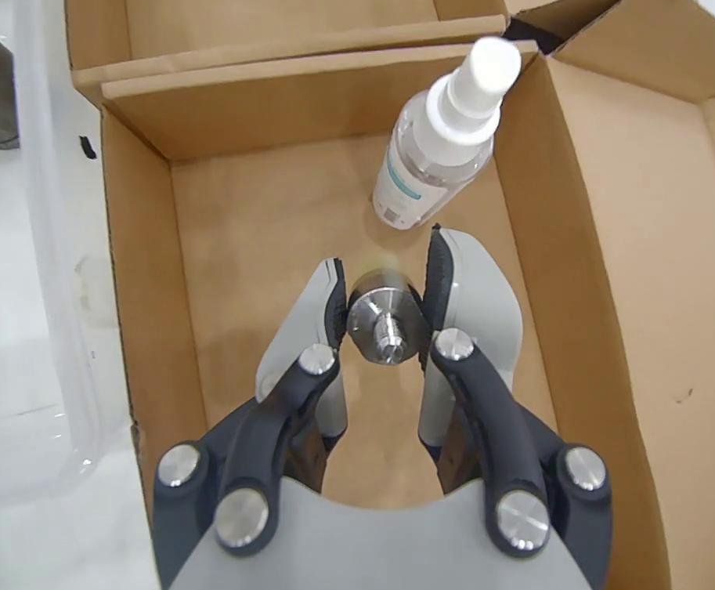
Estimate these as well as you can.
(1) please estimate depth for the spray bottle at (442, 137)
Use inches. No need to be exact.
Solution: 5 in.
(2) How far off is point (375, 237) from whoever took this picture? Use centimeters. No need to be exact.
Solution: 23 cm.
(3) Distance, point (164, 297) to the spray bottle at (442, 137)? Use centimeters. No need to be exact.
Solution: 15 cm.
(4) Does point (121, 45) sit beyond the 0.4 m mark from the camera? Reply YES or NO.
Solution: NO.
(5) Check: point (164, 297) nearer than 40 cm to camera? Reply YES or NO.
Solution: YES.
